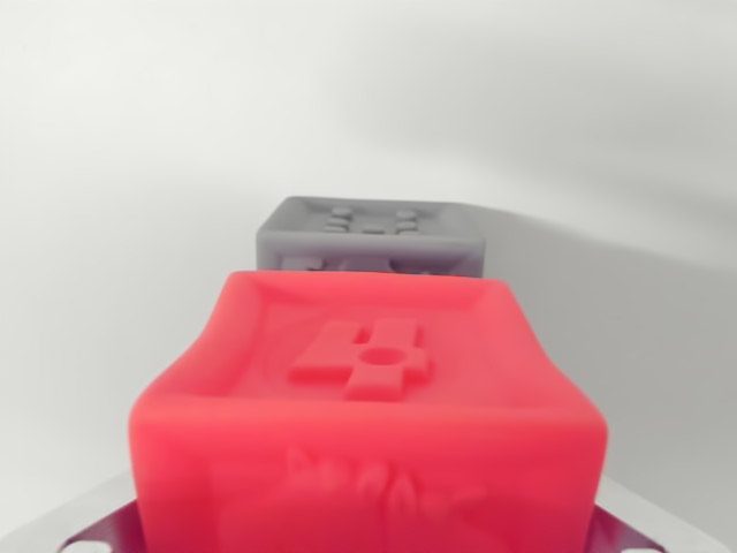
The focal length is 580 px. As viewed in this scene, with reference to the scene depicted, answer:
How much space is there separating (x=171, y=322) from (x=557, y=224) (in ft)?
0.437

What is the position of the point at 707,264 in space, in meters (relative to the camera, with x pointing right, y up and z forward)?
(0.109, 0.005, 0.194)

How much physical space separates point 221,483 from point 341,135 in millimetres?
129

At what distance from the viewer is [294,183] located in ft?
0.610

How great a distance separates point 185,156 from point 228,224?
0.024 metres

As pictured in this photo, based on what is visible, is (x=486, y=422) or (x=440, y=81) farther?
(x=440, y=81)

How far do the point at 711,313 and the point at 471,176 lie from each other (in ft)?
0.311

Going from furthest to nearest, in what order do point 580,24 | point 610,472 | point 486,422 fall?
1. point 610,472
2. point 580,24
3. point 486,422

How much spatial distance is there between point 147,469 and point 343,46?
5.44 inches

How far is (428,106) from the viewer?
179mm

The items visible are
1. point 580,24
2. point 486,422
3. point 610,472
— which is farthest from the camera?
point 610,472

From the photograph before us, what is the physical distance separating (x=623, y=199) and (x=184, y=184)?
0.459ft

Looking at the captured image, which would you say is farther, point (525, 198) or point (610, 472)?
point (610, 472)

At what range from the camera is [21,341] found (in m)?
0.201

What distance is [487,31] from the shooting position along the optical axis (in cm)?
17.3

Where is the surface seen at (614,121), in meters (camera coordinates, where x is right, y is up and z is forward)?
(0.073, 0.048, 0.180)

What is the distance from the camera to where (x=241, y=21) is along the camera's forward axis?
17.2 centimetres

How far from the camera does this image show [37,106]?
7.04 inches

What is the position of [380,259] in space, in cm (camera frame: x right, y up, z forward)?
(0.1, 0.4, 14.0)

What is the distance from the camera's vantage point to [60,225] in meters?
0.190

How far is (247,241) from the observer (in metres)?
0.191

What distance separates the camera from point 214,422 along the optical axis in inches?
2.78

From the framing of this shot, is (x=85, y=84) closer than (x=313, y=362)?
No
